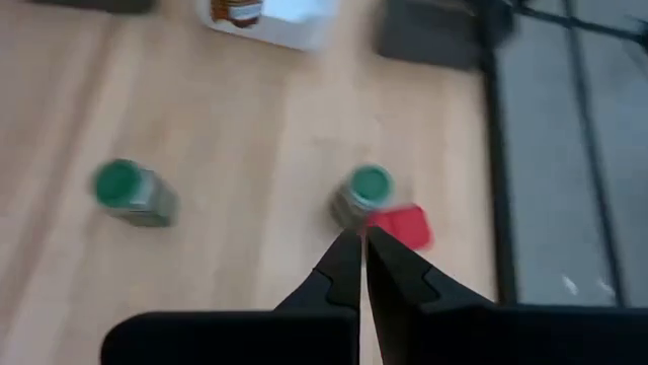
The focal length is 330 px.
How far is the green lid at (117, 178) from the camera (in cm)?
28.9
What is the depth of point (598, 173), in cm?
49.9
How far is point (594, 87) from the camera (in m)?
0.552
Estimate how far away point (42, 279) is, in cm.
34.1
